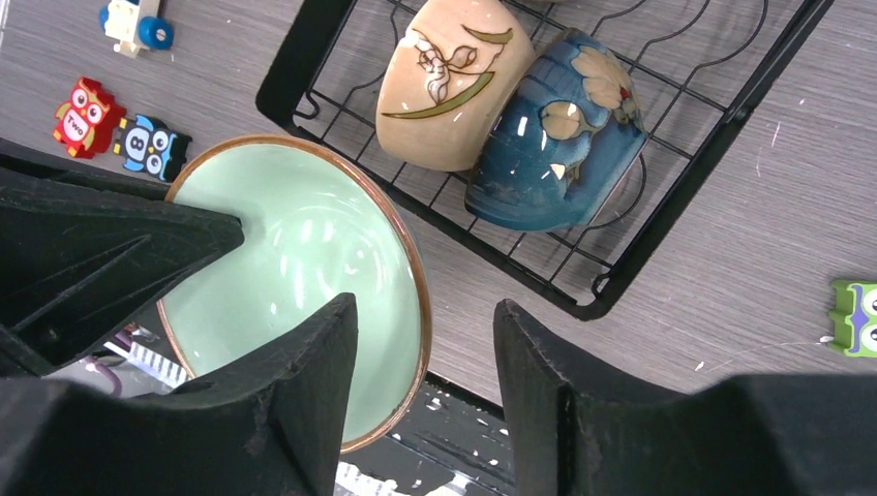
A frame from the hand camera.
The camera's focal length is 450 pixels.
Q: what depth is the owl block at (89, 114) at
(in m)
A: Approx. 0.430 m.
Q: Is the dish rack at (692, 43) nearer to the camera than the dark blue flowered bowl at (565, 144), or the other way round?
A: The dark blue flowered bowl.
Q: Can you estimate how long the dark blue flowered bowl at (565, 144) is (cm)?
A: Approx. 10.3 cm.
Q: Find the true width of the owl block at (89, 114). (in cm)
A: Approx. 5.7 cm.
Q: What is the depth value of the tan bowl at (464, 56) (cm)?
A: Approx. 23.5 cm.
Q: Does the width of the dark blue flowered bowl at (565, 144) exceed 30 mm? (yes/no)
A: Yes.
